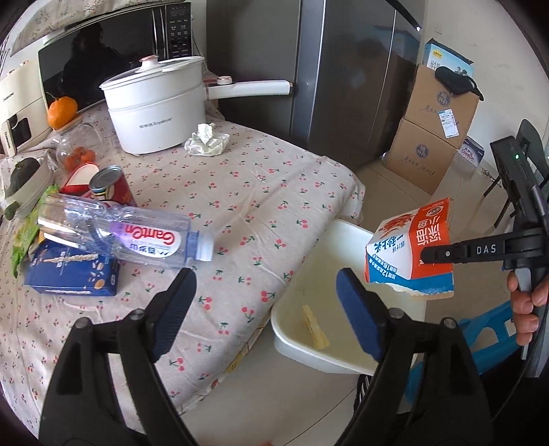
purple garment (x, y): not in the image
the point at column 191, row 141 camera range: 361 mm
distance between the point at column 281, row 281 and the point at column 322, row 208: 122 mm
